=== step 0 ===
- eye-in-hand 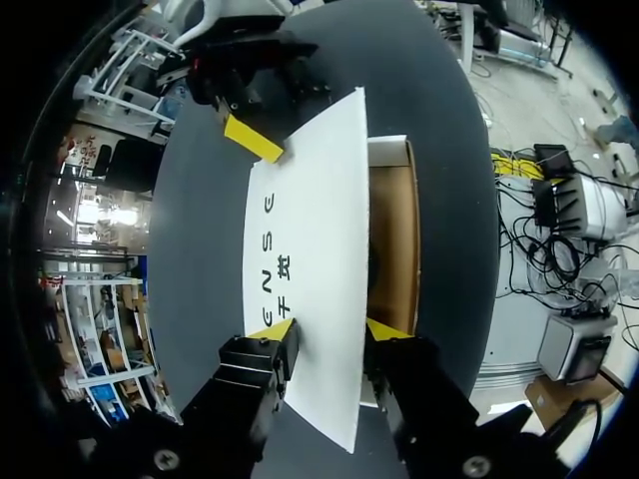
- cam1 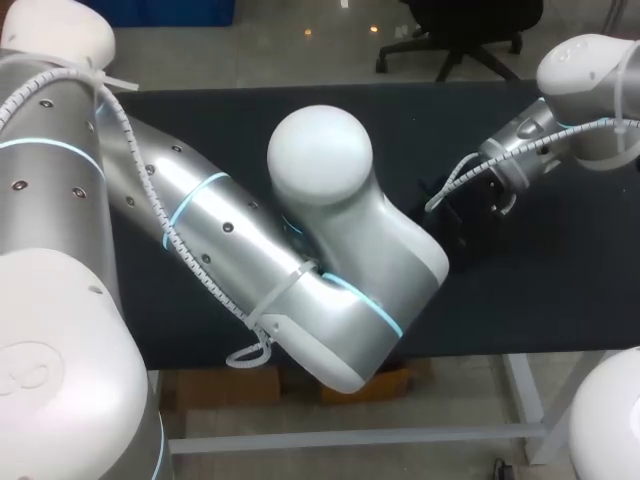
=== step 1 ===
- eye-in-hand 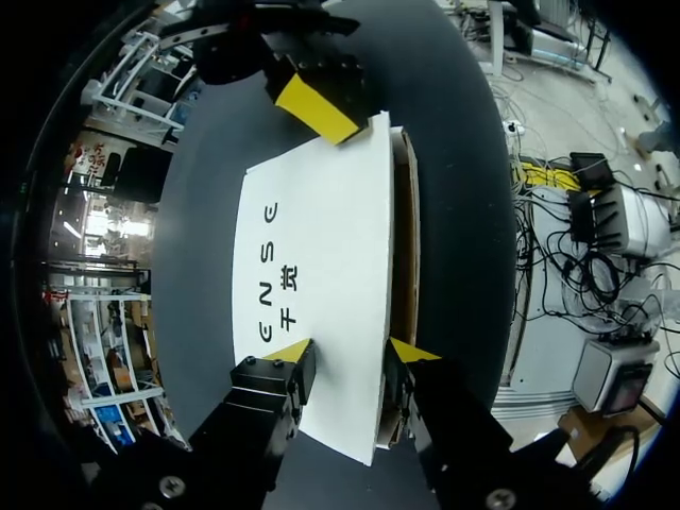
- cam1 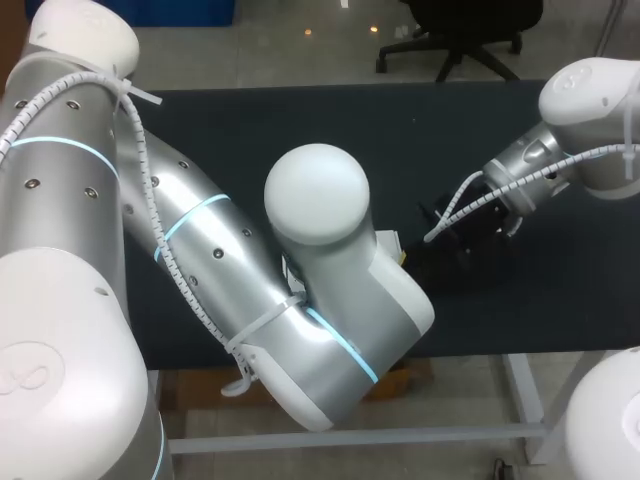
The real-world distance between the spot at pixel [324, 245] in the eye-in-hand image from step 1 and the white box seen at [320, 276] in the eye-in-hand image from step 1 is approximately 1.7 centimetres.
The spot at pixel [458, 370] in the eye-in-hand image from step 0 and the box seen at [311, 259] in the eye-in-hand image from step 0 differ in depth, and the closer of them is the box seen at [311, 259] in the eye-in-hand image from step 0.
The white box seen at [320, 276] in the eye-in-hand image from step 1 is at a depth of 11.9 centimetres.
